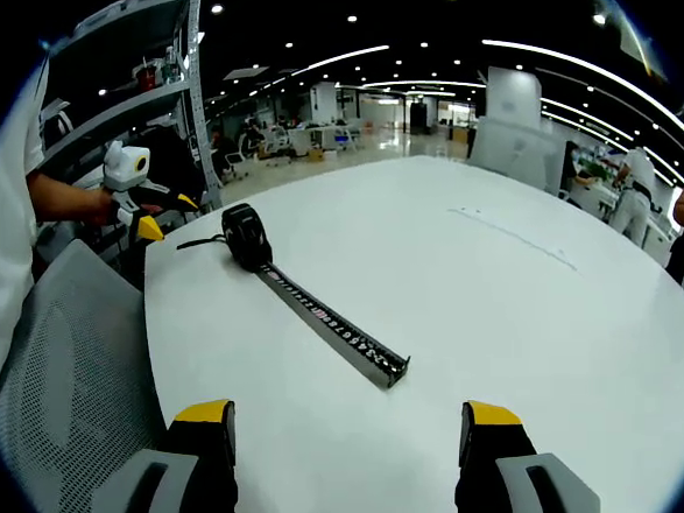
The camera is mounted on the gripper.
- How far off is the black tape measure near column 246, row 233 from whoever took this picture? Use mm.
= 325
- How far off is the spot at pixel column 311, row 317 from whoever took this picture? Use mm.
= 243
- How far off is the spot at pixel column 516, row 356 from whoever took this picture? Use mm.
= 177
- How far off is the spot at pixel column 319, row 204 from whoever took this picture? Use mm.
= 522
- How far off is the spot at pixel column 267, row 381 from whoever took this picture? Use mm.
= 183
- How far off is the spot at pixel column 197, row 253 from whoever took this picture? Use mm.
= 412
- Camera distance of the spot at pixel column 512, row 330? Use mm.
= 202
